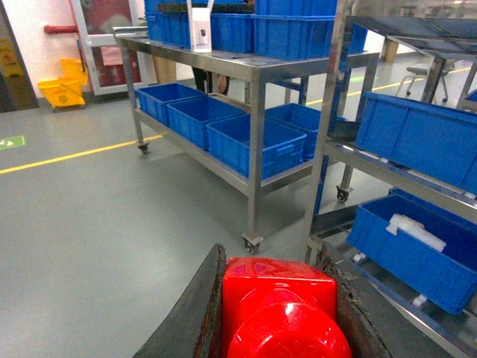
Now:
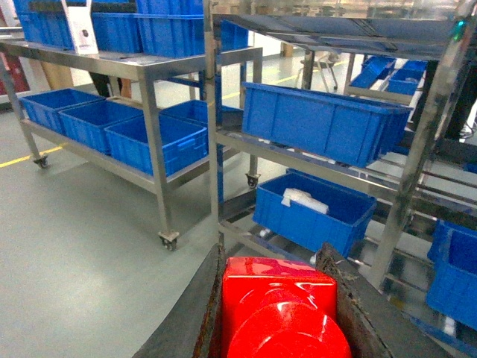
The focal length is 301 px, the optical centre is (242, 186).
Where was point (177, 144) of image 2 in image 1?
[276, 148]
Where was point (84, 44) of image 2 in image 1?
[201, 43]
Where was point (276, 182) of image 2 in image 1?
[377, 203]
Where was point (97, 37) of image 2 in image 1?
[212, 37]
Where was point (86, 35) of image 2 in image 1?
[204, 34]
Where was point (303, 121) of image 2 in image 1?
[437, 143]
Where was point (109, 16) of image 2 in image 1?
[226, 16]
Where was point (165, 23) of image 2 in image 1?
[283, 24]
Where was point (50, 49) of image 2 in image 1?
[168, 47]
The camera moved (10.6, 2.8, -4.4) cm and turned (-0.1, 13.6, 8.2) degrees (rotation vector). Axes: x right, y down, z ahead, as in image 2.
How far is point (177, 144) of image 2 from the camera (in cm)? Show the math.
Match in image 1: (276, 148)
Lens distortion: small
With the camera's turn undone = (276, 148) rotated by (0.1, -13.6, -8.2) degrees = (199, 148)
Disparity in x = 199 - 177 = 22 px
Pixels from centre = 199 - 242 = -43 px
Depth = (focal length * move right - pixels from centre * move ahead) / disparity = (301 * 10.6 - (-43) * (-4.4)) / 22 = (3190.6 - 189.2) / 22 = 3001.4 / 22 = 136.4 cm
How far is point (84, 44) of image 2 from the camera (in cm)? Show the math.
Match in image 1: (201, 43)
Lens distortion: small
With the camera's turn undone = (201, 43) rotated by (0.1, -13.6, -8.2) degrees = (102, 45)
Disparity in x = 102 - 84 = 18 px
Pixels from centre = 102 - 242 = -140 px
Depth = (focal length * move right - pixels from centre * move ahead) / disparity = (301 * 10.6 - (-140) * (-4.4)) / 18 = (3190.6 - 616) / 18 = 2574.6 / 18 = 143.0 cm
